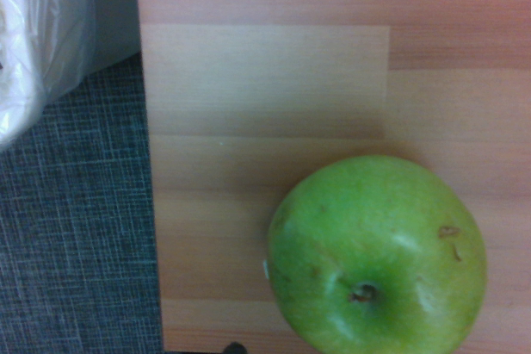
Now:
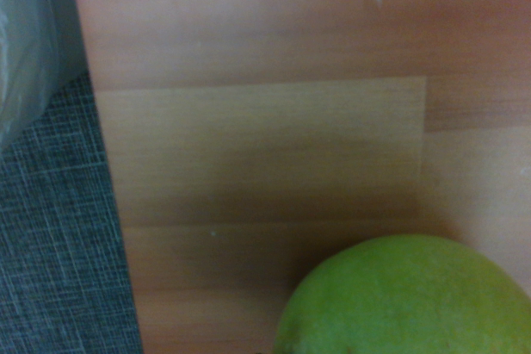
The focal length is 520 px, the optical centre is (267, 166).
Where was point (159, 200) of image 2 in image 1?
[182, 114]
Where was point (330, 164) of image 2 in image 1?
[315, 92]
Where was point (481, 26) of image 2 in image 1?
out of view
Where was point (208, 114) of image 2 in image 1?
[224, 46]
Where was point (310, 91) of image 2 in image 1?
[302, 32]
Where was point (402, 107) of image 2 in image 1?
[371, 48]
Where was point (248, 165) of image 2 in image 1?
[252, 89]
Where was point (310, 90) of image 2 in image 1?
[302, 31]
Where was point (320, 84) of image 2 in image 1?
[310, 27]
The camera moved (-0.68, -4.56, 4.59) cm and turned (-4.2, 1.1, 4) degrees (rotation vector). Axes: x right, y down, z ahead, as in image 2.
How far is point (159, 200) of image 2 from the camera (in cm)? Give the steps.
Same point in image 1: (182, 114)
Lens distortion: small
Without the rotation = (182, 114) rotated by (4.2, -1.1, -4) degrees = (166, 81)
Shift in y = 81 - 200 = -119 px
Pixels from centre = 81 - 166 = -85 px
Depth = (focal length · move down - pixels from centre · move ahead) / shift = (520 · (-4.56) - (-85) · 4.59) / (-119) = (-2371.2 - (-390.15)) / (-119) = -1981.05 / (-119) = 16.6 cm
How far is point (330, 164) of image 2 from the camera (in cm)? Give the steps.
Same point in image 1: (315, 92)
Lens distortion: small
Without the rotation = (315, 92) rotated by (4.2, -1.1, -4) degrees = (299, 50)
Shift in y = 50 - 164 = -114 px
Pixels from centre = 50 - 166 = -116 px
Depth = (focal length · move down - pixels from centre · move ahead) / shift = (520 · (-4.56) - (-116) · 4.59) / (-114) = (-2371.2 - (-532.44)) / (-114) = -1838.76 / (-114) = 16.1 cm
